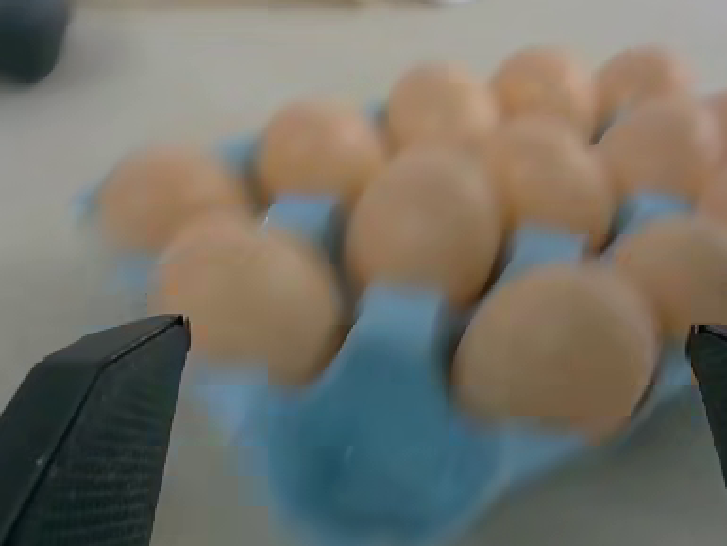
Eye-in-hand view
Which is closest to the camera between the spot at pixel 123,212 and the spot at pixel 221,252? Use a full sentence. From the camera's viewpoint, the closer of the spot at pixel 123,212 and the spot at pixel 221,252 is the spot at pixel 221,252.
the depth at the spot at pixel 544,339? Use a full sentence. The z-distance from the camera to the spot at pixel 544,339 is 6.1 in.
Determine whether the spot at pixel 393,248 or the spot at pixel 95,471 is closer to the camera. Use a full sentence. Between the spot at pixel 393,248 and the spot at pixel 95,471, the one closer to the camera is the spot at pixel 95,471.
